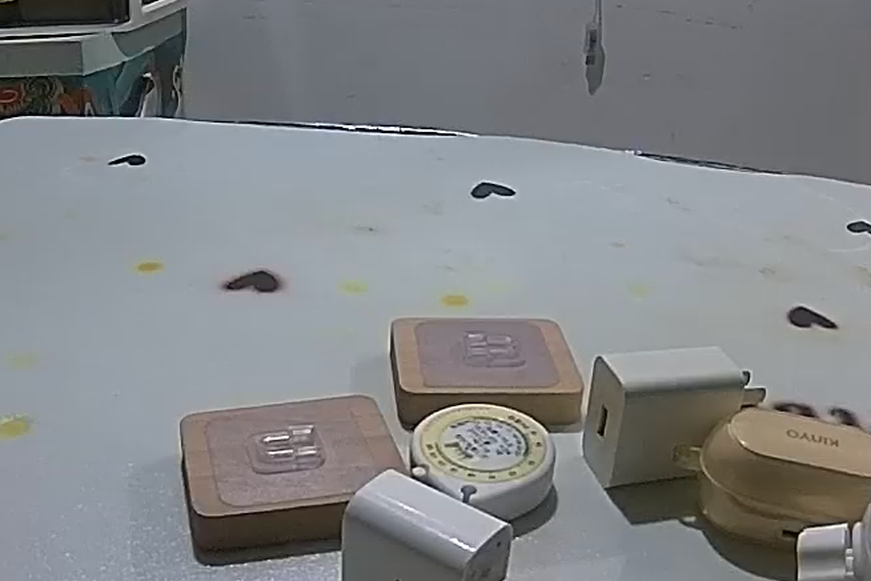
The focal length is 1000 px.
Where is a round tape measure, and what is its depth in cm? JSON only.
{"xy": [480, 459], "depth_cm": 34.2}
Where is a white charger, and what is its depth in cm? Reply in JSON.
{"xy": [662, 416], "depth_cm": 33.7}
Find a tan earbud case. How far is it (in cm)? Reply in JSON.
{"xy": [797, 475], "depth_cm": 30.6}
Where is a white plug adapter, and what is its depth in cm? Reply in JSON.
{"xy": [426, 560], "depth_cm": 26.8}
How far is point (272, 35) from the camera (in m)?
1.26
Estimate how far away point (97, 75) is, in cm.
105.3
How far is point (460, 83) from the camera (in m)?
1.25
